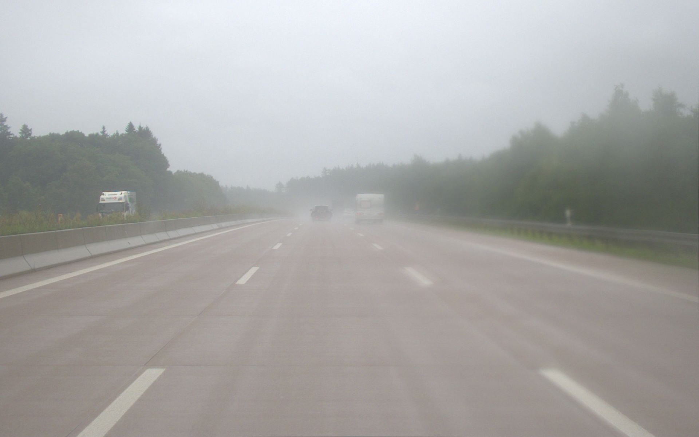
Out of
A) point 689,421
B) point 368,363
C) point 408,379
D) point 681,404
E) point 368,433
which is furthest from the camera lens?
point 368,363

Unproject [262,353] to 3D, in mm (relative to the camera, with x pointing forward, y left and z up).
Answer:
(12537, 849, -1391)

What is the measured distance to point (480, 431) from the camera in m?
8.34

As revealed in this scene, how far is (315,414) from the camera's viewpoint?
891cm

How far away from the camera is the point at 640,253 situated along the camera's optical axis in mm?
35682

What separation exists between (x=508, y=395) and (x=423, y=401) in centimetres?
90

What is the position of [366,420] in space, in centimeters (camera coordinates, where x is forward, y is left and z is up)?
(868, -13, -142)

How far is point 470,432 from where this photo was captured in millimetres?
8289

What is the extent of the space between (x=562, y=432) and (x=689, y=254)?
2585cm

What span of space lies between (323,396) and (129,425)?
5.63 feet

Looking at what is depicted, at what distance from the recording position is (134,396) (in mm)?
9755

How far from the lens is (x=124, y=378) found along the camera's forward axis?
35.1ft

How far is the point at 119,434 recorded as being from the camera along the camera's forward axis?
8.09m

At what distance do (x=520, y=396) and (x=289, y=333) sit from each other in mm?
5219

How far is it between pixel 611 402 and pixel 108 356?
5.15m

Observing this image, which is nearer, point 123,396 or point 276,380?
point 123,396

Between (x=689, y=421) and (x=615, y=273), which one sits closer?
(x=689, y=421)

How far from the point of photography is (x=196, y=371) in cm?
1127

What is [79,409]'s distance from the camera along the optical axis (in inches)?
357

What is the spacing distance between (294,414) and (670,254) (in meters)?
27.7

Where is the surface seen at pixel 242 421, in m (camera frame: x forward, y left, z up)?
(8.73, 0.73, -1.44)

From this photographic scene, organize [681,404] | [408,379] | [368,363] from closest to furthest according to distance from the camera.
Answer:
1. [681,404]
2. [408,379]
3. [368,363]

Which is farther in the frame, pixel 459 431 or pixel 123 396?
pixel 123 396
